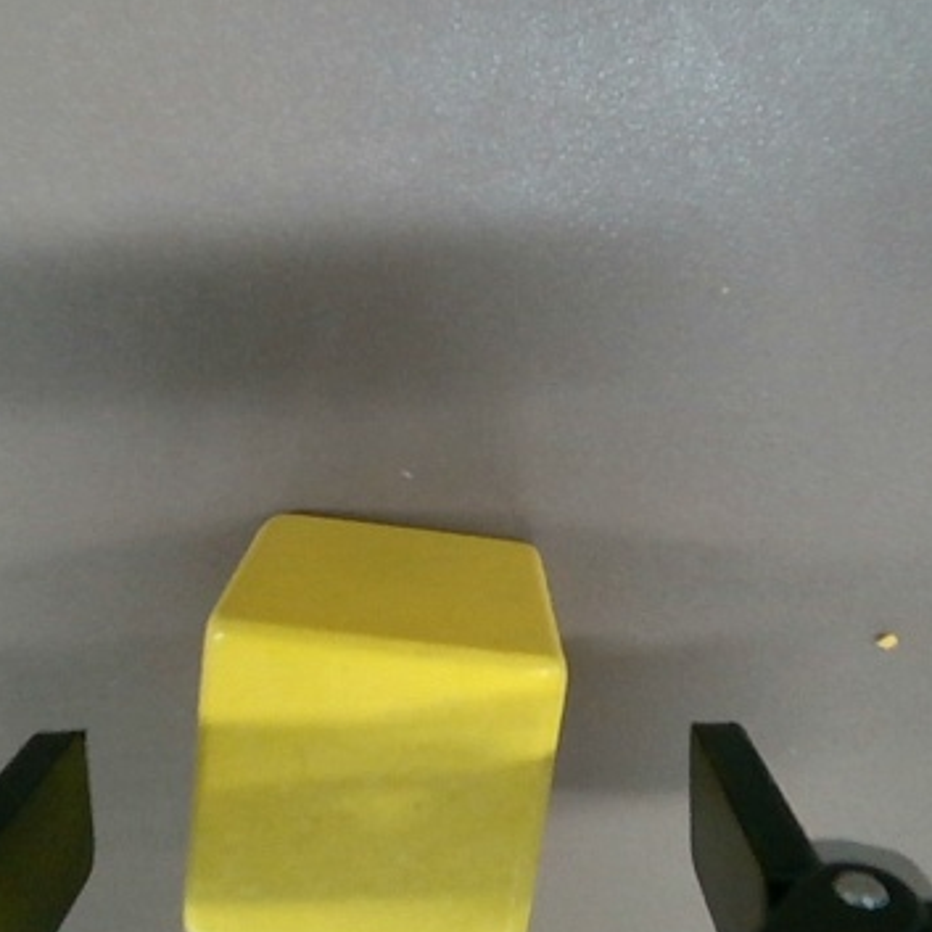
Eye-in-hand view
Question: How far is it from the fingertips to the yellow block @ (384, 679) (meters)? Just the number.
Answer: 0.034

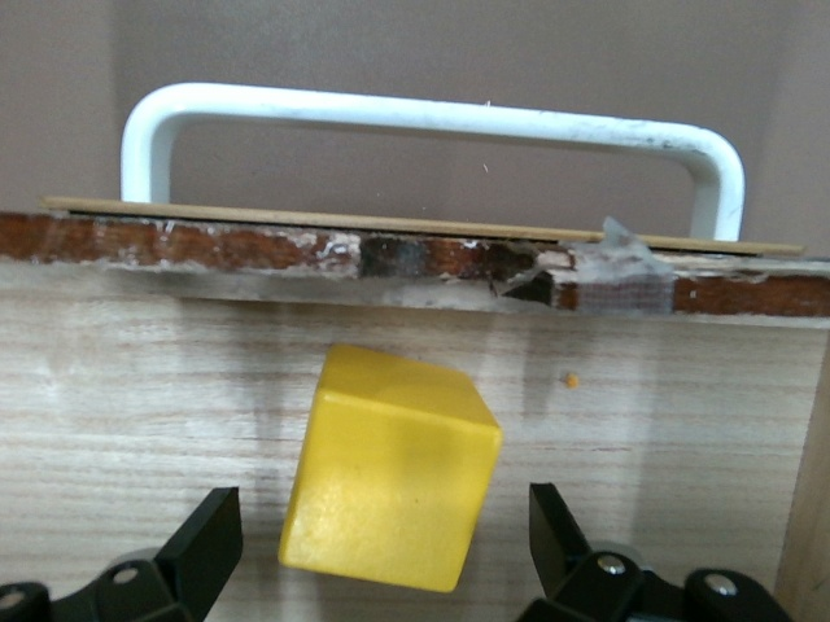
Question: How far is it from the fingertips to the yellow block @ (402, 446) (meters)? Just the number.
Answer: 0.046

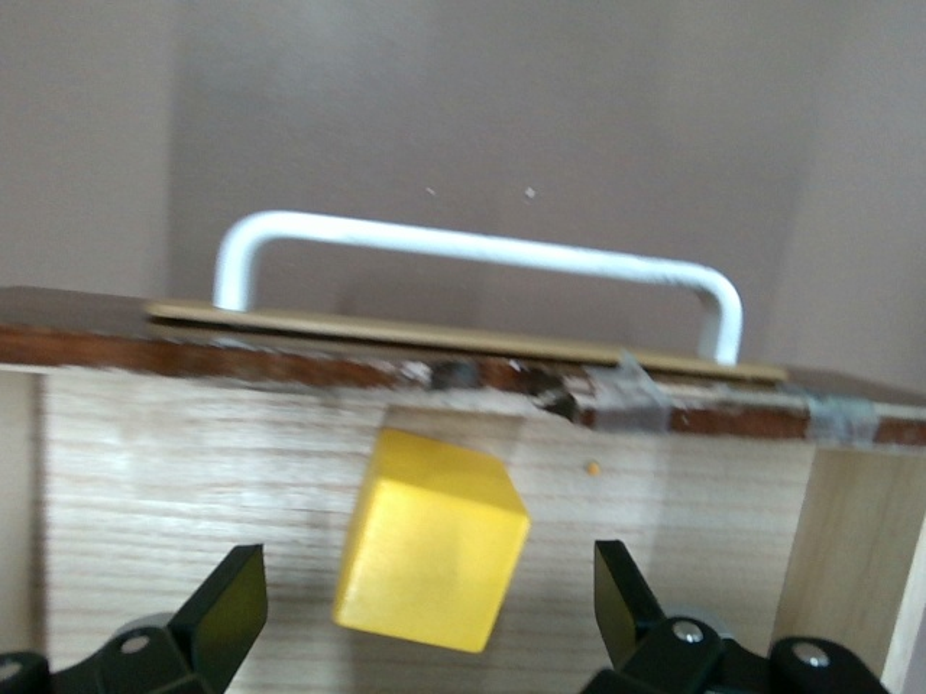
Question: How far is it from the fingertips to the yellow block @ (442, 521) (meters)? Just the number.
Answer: 0.010

